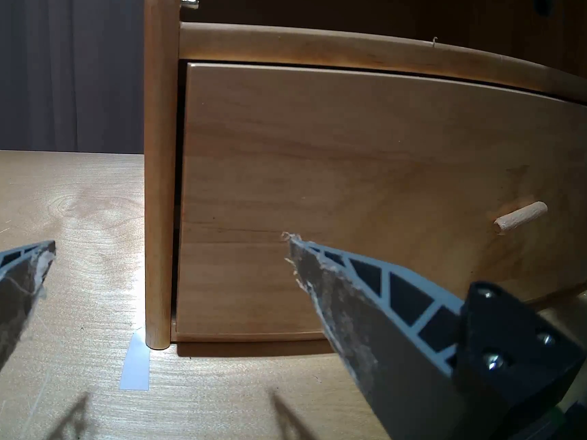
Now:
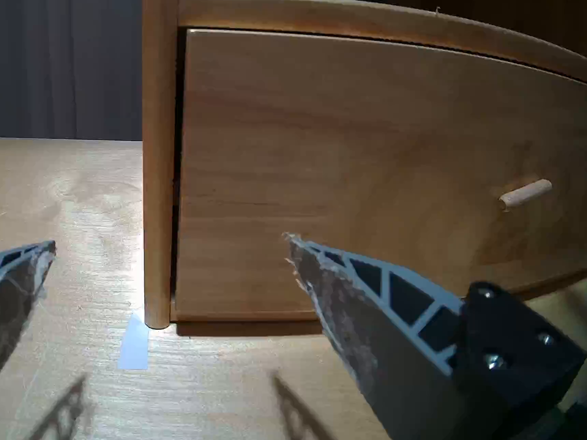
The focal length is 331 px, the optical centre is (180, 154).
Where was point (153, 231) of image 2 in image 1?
[154, 256]
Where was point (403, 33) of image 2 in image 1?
[399, 64]
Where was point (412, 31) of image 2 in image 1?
[408, 62]
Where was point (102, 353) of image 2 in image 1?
[104, 373]
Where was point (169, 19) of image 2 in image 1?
[170, 52]
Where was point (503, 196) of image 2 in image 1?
[498, 219]
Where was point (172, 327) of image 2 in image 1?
[173, 348]
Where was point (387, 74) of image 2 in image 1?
[383, 105]
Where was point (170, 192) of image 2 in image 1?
[170, 218]
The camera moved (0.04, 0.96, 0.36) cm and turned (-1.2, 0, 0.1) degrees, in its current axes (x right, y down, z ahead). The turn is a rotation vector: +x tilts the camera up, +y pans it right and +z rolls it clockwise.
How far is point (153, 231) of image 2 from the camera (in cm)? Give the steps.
Same point in image 1: (154, 256)
Lens distortion: small
With the camera's turn undone = (154, 256) rotated by (1.2, 0, -0.1) degrees = (154, 249)
Disparity in y = 249 - 231 = 18 px
Pixels from centre = 249 - 154 = 95 px
Depth = (focal length * move down - pixels from centre * move ahead) / disparity = (331 * 0.96 - 95 * 0.36) / 18 = (317.76 - 34.2) / 18 = 283.56 / 18 = 15.8 cm
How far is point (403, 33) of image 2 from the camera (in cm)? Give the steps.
Same point in image 1: (399, 64)
Lens distortion: too large to triangulate
Depth ≈ 13.1 cm
